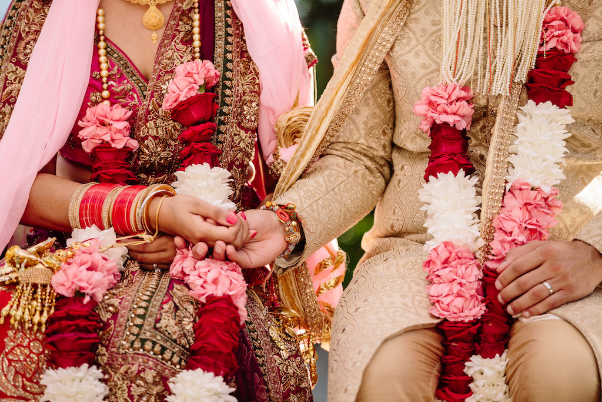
Input: For my lab report, what is the width of the gold pendant? Answer in a sentence.
Output: The span of the gold pendant from edge to edge is 0.03 m.
Input: Compute the real length of the red bangle at pixel [124, 209]. Answer in a sentence.
Output: In real life, the red bangle at pixel [124, 209] is about 0.06 m long.
Input: What is the direct line distance between the gold pendant at pixel [153, 20] and the gold bangle with stones at pixel [147, 204]? Answer in a sentence.
Output: The straight-line distance between the gold pendant at pixel [153, 20] and the gold bangle with stones at pixel [147, 204] is 0.28 m.
Input: Roughly how long would you say the gold pendant is? Answer in a sentence.
Output: Based on the photo, the length of the gold pendant is estimated at 0.06 m.
